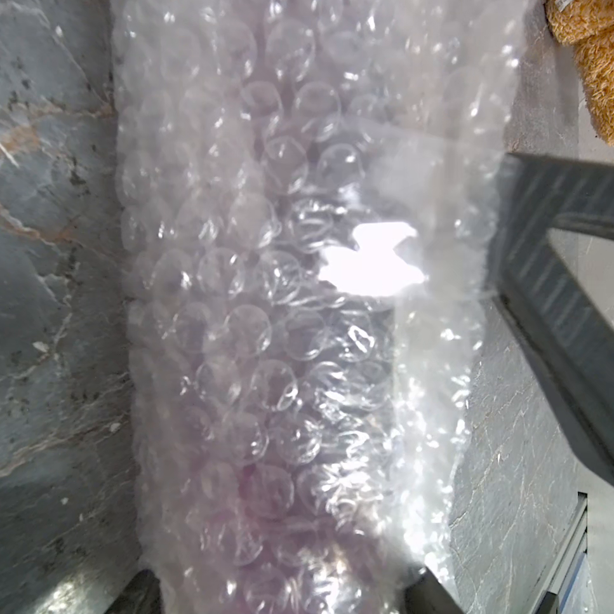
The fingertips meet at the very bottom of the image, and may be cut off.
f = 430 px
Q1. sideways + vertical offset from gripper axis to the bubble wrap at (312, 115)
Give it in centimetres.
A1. right 0.5 cm, up 9.0 cm

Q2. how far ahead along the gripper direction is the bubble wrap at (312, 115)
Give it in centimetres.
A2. 1.6 cm

